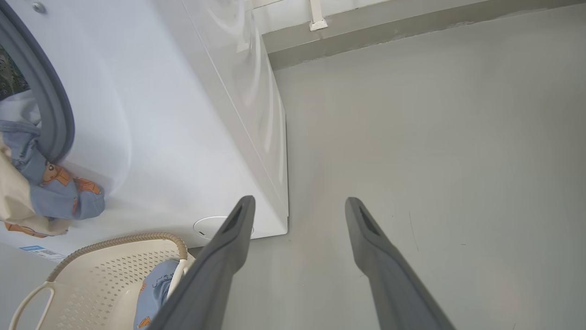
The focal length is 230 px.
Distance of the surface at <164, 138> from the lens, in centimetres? It's about 23.4 centimetres away.
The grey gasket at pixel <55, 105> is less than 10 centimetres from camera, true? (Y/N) N
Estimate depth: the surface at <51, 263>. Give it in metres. I'd estimate 0.560 metres.
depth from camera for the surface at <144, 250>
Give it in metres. 0.393 metres.
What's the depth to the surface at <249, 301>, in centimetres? It's about 39.0 centimetres away.
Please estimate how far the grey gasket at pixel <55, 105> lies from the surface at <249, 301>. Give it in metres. Looks like 0.379 metres.
